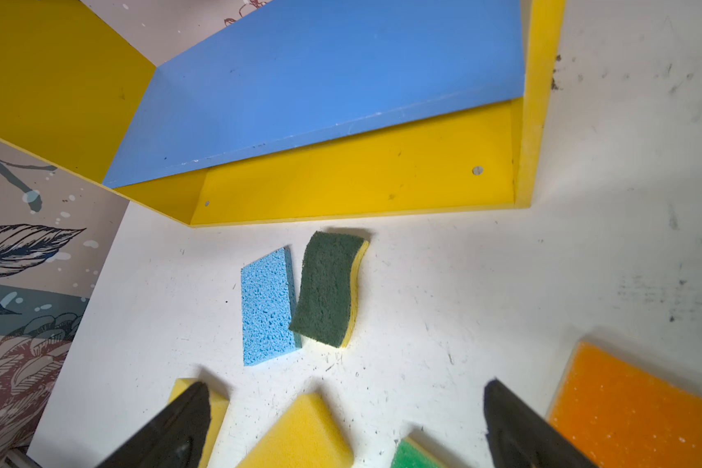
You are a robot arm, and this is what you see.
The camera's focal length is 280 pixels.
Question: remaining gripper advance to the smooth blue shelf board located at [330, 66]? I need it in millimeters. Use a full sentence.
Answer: Ignoring sideways offset, the smooth blue shelf board located at [330, 66] is ahead of the fingertips along the gripper's axis by 196 mm.

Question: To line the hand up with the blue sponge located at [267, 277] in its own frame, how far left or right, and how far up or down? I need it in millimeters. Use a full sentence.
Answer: To center the blue sponge located at [267, 277] on the tool axis, the gripper moves 103 mm left and 112 mm down.

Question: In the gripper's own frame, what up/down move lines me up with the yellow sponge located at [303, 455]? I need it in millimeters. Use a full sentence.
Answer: For the arm to point straight at the yellow sponge located at [303, 455], its up/down shift in gripper coordinates is 182 mm down.

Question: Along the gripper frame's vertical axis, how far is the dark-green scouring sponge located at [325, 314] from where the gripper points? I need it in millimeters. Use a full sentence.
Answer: For the arm to point straight at the dark-green scouring sponge located at [325, 314], its up/down shift in the gripper's frame is 108 mm down.

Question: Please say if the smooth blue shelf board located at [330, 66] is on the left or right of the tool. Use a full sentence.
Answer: To grasp the smooth blue shelf board located at [330, 66], the jaws have to slide left.

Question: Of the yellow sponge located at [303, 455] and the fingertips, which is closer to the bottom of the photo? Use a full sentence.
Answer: The yellow sponge located at [303, 455] is closer to the bottom edge than the fingertips.

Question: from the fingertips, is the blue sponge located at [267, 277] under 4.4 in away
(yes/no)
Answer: No

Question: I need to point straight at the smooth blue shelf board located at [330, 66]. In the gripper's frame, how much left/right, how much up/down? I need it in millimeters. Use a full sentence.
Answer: To center the smooth blue shelf board located at [330, 66] on the tool axis, the gripper moves 15 mm left and 103 mm up.

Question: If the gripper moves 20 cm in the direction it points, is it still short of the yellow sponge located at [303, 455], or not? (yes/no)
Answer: No

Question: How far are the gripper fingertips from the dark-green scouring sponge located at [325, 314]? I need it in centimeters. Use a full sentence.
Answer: The dark-green scouring sponge located at [325, 314] lies roughly 19.6 cm from the fingertips.

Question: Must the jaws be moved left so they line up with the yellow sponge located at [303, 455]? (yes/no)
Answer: Yes

